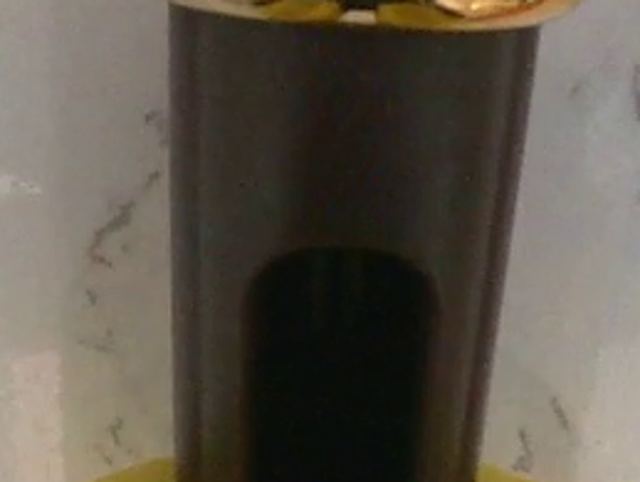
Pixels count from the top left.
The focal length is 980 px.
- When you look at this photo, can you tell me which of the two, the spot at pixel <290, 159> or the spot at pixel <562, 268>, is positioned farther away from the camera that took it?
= spot at pixel <562, 268>
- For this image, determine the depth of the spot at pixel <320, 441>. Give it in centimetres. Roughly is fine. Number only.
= 7
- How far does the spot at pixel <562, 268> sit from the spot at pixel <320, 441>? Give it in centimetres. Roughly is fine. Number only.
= 3
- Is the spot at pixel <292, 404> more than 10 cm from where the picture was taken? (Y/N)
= N
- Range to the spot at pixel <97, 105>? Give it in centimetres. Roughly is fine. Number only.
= 8
